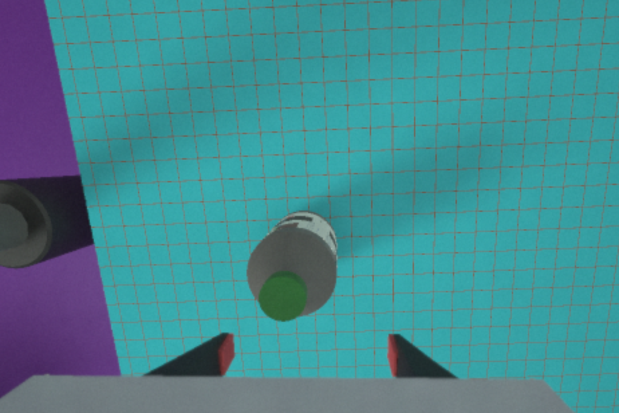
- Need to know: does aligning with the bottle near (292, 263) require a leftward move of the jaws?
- Yes
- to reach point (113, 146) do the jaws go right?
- No
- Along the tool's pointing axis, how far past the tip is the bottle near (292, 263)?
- Roughly 4.5 inches
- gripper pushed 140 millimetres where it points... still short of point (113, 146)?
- Yes
